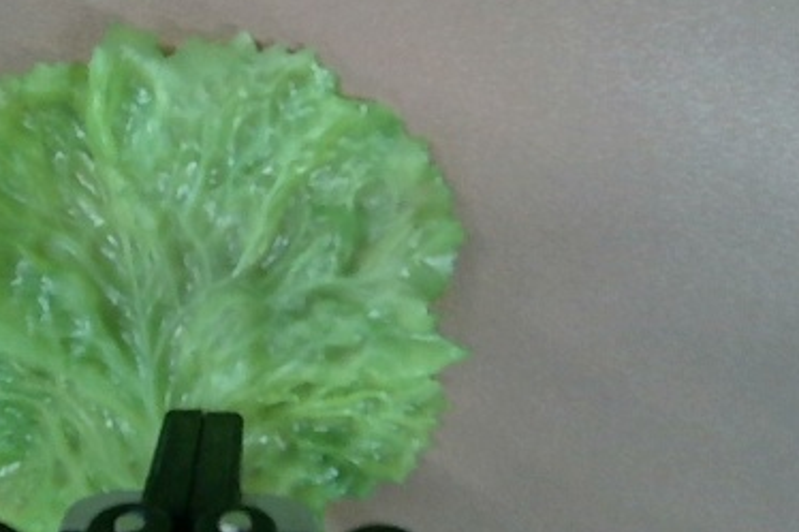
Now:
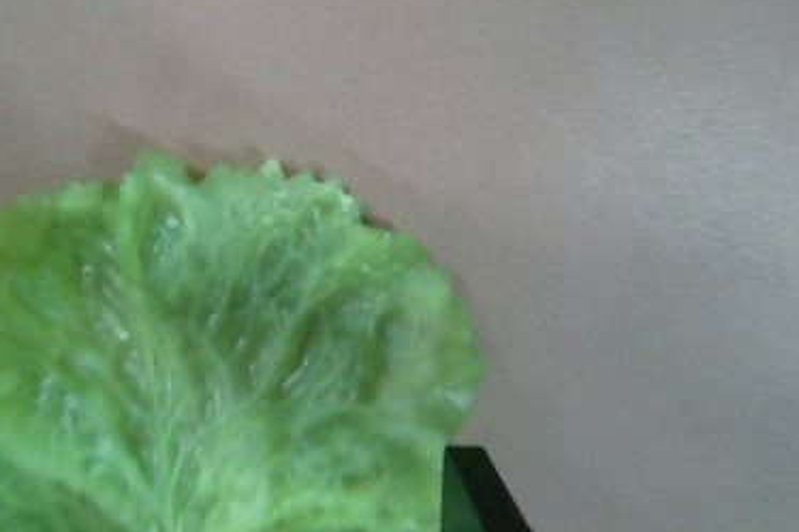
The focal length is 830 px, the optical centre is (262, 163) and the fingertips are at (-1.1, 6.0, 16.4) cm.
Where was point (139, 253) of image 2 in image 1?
[111, 130]
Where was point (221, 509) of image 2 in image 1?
[203, 383]
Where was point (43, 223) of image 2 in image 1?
[12, 107]
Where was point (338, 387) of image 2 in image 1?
[317, 261]
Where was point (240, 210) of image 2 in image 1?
[213, 84]
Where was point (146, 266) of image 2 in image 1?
[119, 143]
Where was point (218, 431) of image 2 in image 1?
[198, 309]
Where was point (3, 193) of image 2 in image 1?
out of view
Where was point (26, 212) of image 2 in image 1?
out of view
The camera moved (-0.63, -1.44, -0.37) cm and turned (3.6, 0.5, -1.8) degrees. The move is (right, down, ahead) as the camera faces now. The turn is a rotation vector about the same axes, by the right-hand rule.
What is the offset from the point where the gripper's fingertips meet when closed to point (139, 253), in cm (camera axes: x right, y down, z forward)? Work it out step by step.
Match in image 1: (111, 130)
Lens distortion: small
With the camera's turn undone = (111, 130) rotated by (-3.6, -0.5, 1.8) degrees = (104, 177)
Shift in y = 177 - 253 = -76 px
Pixels from centre = 177 - 163 = 14 px
Depth = (focal length × move down - pixels from centre × move ahead) / shift = (830 × (-1.44) - 14 × (-0.37)) / (-76) = (-1195.2 - (-5.18)) / (-76) = -1190.02 / (-76) = 15.7 cm
Right of the camera = (x - centre x) × depth / focal length = (139 - 262) × 15.7 / 830 = -2.3 cm
Down from the camera = (y - centre y) × depth / focal length = (253 - 163) × 15.7 / 830 = 1.7 cm
From the fingertips = (right, down, depth) - fingertips = (-2.3, 1.7, 15.7) - (-1.1, 6.0, 16.4) = (-1.2, -4.3, -0.7) cm
Is that point where the fingertips would close? no
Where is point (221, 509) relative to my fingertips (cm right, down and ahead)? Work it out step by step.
Match in image 1: (203, 383)
Lens distortion: small
With the camera's turn undone = (203, 383) rotated by (-3.6, -0.5, 1.8) degrees = (187, 438)
Shift in y = 438 - 509 = -71 px
Pixels from centre = 438 - 163 = 275 px
Depth = (focal length × move down - pixels from centre × move ahead) / shift = (830 × (-1.44) - 275 × (-0.37)) / (-71) = (-1195.2 - (-101.75)) / (-71) = -1093.45 / (-71) = 15.4 cm
Right of the camera = (x - centre x) × depth / focal length = (221 - 262) × 15.4 / 830 = -0.8 cm
Down from the camera = (y - centre y) × depth / focal length = (509 - 163) × 15.4 / 830 = 6.4 cm
From the fingertips = (right, down, depth) - fingertips = (-0.8, 6.4, 15.4) - (-1.1, 6.0, 16.4) = (0.3, 0.4, -1.0) cm
Is that point where the fingertips would close? yes
